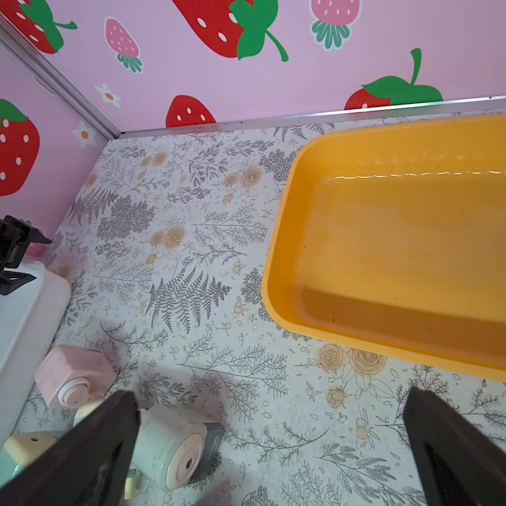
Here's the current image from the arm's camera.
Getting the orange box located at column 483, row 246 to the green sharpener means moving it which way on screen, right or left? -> Left.
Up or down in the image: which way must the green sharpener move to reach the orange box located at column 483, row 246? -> Up.
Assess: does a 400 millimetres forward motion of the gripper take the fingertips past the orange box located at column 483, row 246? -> Yes.
